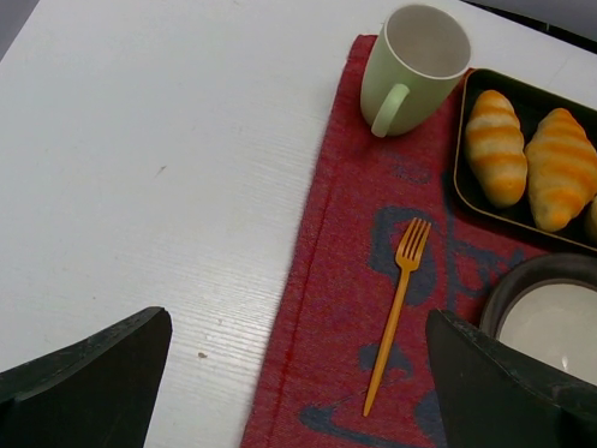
- Does the right side of the frame lie nearer to the plate at <571, 310> than the left side does?
- yes
- If only the right half of the picture were blacked out, would the plate at <571, 310> be mostly blacked out too?
- yes
